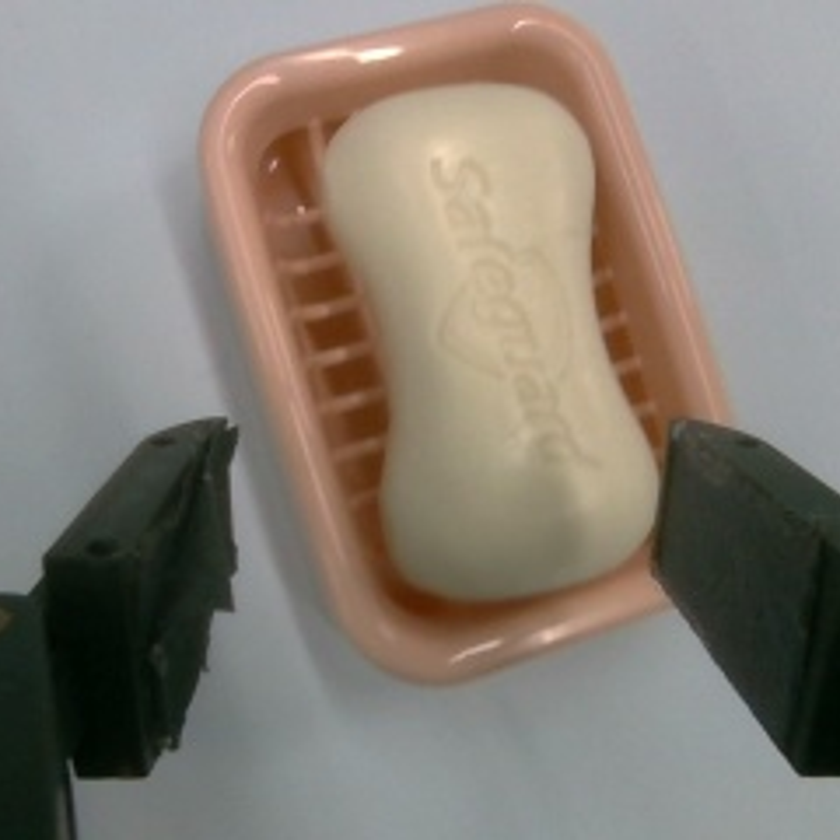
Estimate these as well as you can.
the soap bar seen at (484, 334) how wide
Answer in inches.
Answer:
approximately 1.6 inches
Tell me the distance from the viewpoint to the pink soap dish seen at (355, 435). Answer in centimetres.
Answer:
approximately 14.8 centimetres
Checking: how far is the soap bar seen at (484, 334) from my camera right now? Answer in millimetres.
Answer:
approximately 132 millimetres
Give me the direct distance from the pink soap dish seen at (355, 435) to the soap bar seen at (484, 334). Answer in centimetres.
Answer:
approximately 3.3 centimetres
